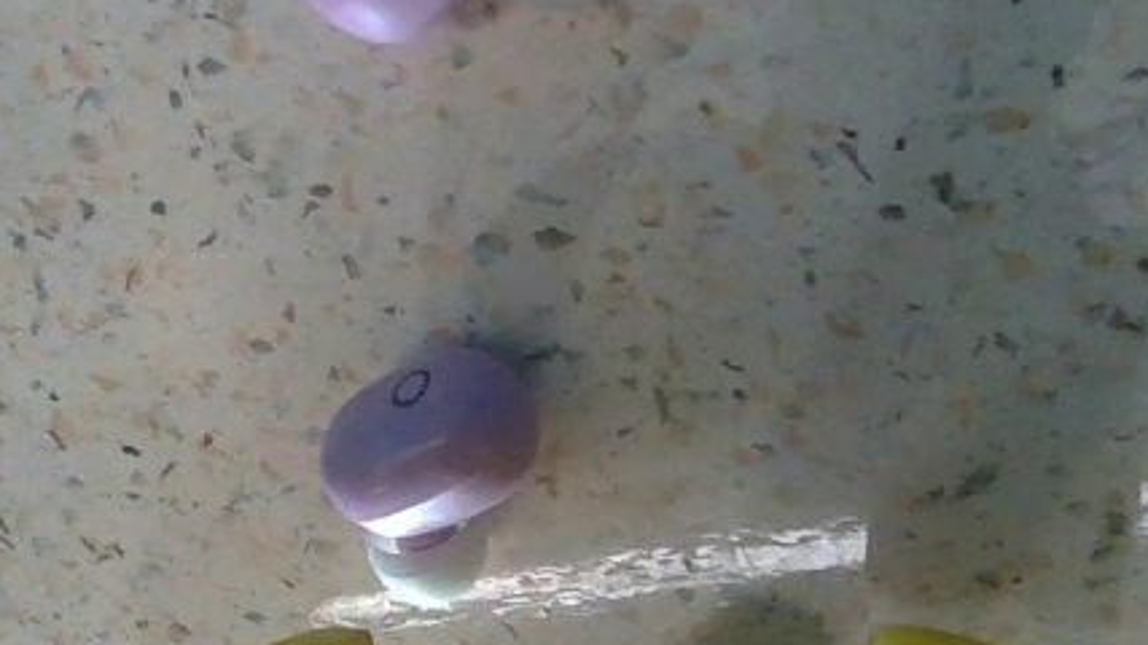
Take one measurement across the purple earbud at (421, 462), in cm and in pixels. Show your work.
True size ~ 1.7 cm
Edges: (335, 422), (502, 501)
Apparent size = sqrt((502 - 335)**2 + (501 - 422)**2) = 185 px
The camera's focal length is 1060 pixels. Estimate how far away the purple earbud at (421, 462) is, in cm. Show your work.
Depth = focal length * true size / apparent size = 1060 * 1.7 / 185 = 9.7 cm
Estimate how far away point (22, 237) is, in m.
0.11
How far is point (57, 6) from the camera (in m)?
0.10
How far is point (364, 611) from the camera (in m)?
0.12
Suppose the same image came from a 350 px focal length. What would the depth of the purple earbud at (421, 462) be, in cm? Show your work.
Depth = focal length * true size / apparent size = 350 * 1.7 / 185 = 3.2 cm
